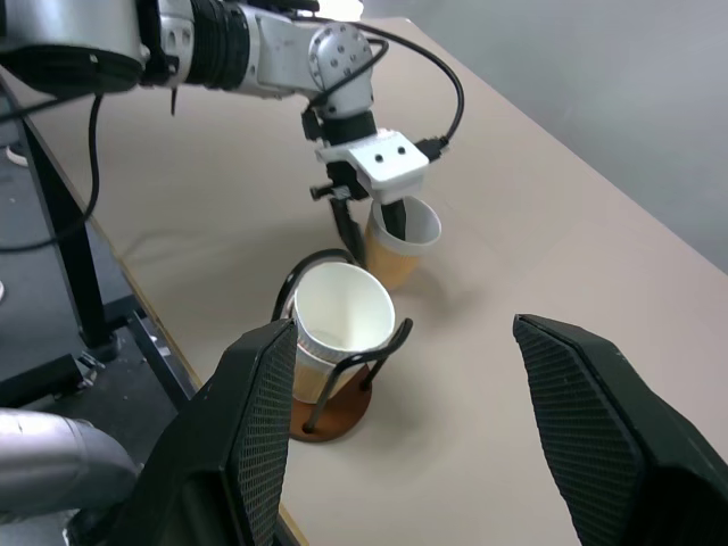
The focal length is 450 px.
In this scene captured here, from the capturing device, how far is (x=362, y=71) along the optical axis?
348 millimetres

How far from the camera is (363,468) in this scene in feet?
1.184

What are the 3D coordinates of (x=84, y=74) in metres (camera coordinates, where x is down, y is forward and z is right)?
(-0.113, 0.249, -0.151)

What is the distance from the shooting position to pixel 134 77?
0.269m

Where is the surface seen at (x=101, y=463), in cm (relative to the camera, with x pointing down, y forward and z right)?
(21.5, 51.8, -29.3)

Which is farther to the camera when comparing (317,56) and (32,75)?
(317,56)

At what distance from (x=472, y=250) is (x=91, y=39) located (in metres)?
0.444

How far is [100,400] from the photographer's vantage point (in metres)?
1.054

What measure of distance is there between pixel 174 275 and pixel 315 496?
227 millimetres

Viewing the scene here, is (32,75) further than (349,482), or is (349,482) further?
(349,482)

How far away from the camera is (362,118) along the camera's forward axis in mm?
369

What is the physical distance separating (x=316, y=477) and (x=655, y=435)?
32.0 centimetres

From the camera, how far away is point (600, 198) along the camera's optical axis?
77.6 cm

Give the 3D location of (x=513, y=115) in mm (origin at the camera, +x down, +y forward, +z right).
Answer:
(-312, 866, 303)

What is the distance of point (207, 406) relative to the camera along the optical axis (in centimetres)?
6.8

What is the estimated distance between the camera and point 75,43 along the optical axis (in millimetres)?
235

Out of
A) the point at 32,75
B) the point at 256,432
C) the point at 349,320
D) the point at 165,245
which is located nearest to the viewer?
the point at 256,432

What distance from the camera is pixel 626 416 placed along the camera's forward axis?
0.065 meters

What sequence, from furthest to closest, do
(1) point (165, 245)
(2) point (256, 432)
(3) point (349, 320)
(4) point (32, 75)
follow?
(1) point (165, 245) → (3) point (349, 320) → (4) point (32, 75) → (2) point (256, 432)

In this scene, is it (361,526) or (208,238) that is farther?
(208,238)

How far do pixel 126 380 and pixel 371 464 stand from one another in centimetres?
94.3

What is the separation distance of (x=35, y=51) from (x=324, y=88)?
7.29 inches

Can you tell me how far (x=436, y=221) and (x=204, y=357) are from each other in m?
0.245
